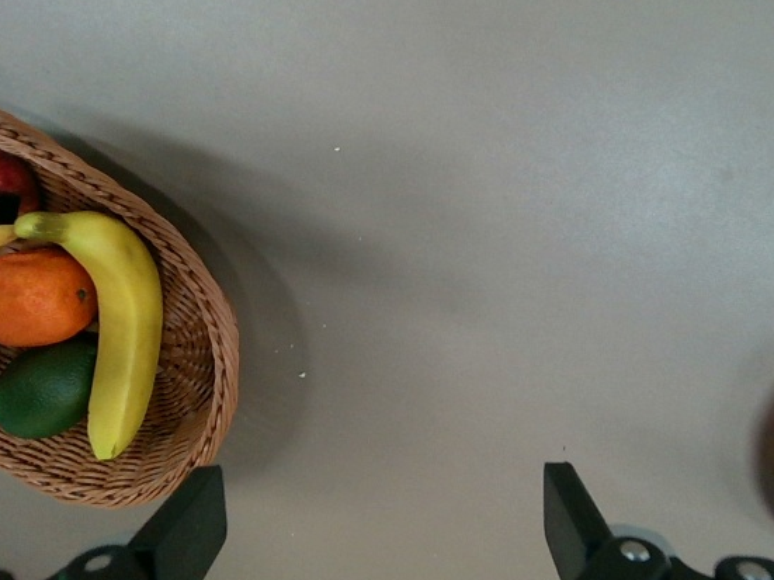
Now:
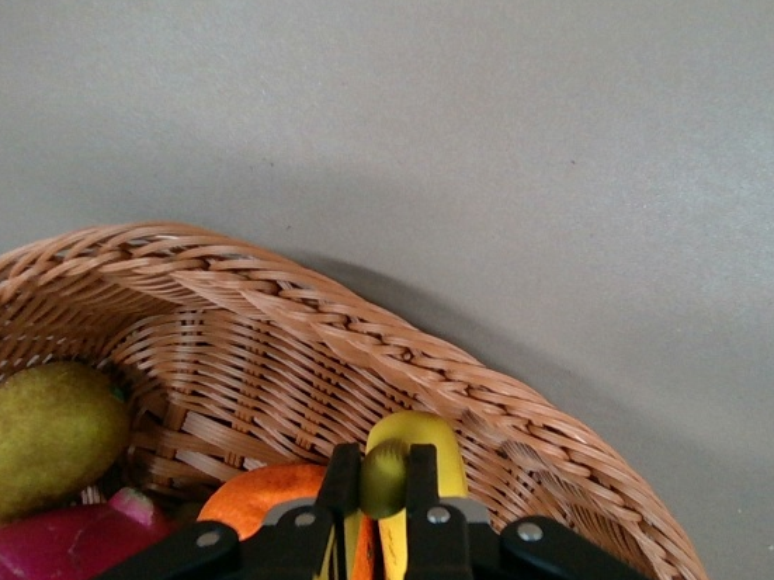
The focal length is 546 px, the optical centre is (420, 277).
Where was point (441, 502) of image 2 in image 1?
on the gripper
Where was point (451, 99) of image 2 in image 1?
[150, 43]
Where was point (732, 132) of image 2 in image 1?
[302, 78]
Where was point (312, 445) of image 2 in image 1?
hidden
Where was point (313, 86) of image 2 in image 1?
[72, 26]
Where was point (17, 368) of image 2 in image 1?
out of view
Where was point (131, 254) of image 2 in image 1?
out of view
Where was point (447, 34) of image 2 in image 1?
[148, 3]
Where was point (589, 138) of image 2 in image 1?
[226, 74]
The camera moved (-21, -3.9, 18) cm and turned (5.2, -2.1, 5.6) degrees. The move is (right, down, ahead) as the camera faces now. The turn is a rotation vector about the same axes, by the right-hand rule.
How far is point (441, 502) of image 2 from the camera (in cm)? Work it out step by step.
Same point in image 1: it moves with the camera, so can't triangulate
Depth ≈ 12.9 cm
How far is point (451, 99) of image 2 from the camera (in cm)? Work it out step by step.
Same point in image 1: (150, 43)
Lens distortion: small
Corrected for the turn = (150, 43) rotated by (-5.2, 2.1, -5.6) degrees = (164, 128)
Shift in x = 164 − 451 = -287 px
Pixels from centre = 164 − 420 = -256 px
Depth = (focal length × move right − pixels from centre × move ahead) ÷ shift = (546 × (-21) − (-256) × 18) ÷ (-287) = (-11466 − (-4608)) ÷ (-287) = -6858 ÷ (-287) = 23.9 cm
